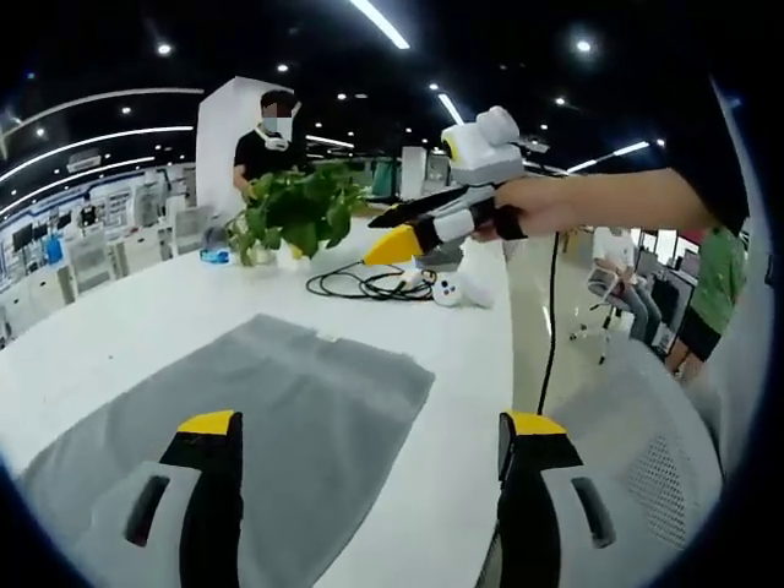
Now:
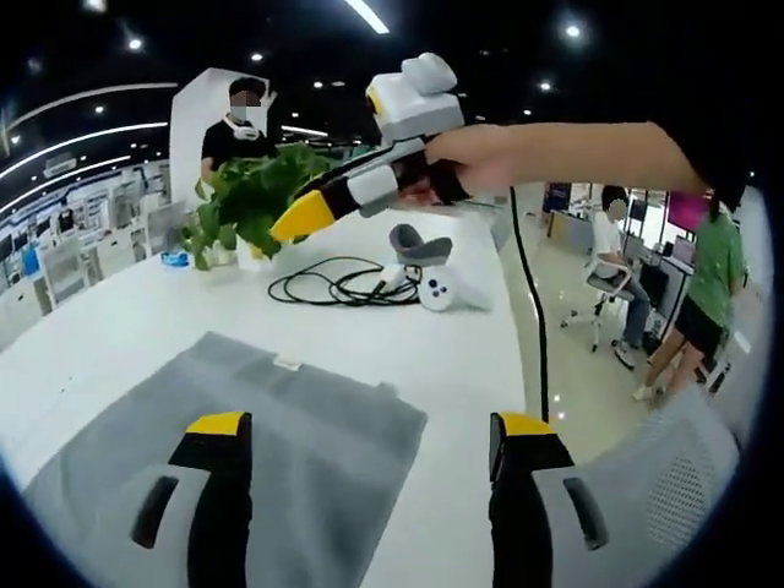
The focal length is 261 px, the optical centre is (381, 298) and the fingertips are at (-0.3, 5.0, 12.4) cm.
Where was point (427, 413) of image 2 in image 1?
[435, 374]
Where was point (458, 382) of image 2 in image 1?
[460, 357]
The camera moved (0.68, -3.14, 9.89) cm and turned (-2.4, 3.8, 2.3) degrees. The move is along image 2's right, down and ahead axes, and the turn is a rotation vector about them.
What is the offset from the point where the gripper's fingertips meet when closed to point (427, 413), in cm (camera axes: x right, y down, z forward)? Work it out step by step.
In image 1: (435, 374)
Lens distortion: too large to triangulate
Estimated depth ≈ 24.8 cm
Right of the camera ≈ 4.7 cm
Down from the camera ≈ 11.9 cm
From the fingertips = (right, down, depth) - fingertips = (4.7, 11.9, 24.8) - (-0.3, 5.0, 12.4) = (5.0, 6.9, 12.4) cm
Is that point where the fingertips would close? no
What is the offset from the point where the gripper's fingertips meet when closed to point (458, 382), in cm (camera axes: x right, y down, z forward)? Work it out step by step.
In image 1: (460, 357)
Lens distortion: too large to triangulate
Estimated depth ≈ 28.9 cm
Right of the camera ≈ 9.2 cm
Down from the camera ≈ 10.1 cm
From the fingertips = (right, down, depth) - fingertips = (9.2, 10.1, 28.9) - (-0.3, 5.0, 12.4) = (9.5, 5.1, 16.5) cm
Is that point where the fingertips would close? no
